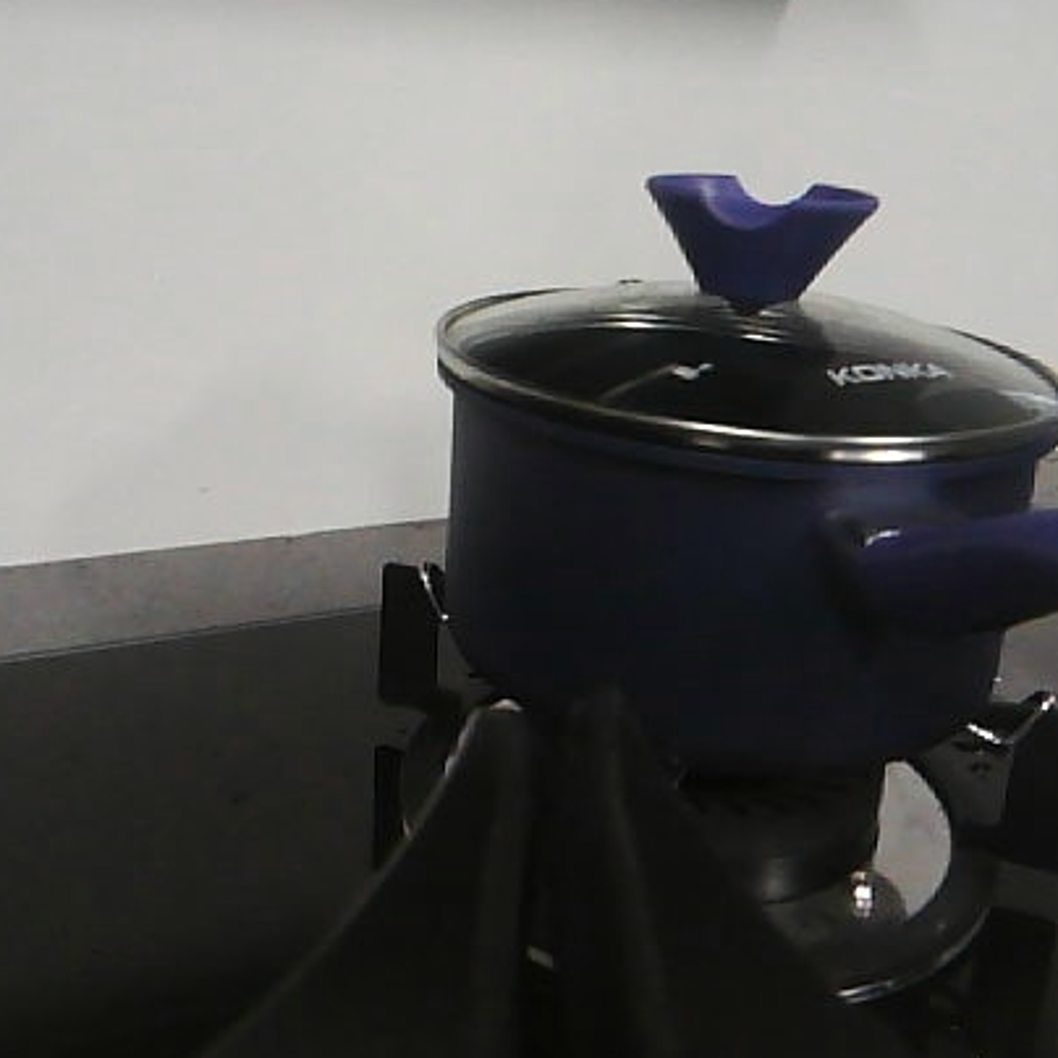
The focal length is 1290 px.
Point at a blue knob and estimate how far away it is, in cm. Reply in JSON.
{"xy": [763, 237], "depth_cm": 32.9}
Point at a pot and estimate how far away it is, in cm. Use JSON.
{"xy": [697, 577], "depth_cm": 29.4}
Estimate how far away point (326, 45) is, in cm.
53.7
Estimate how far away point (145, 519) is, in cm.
56.5
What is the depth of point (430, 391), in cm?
60.8
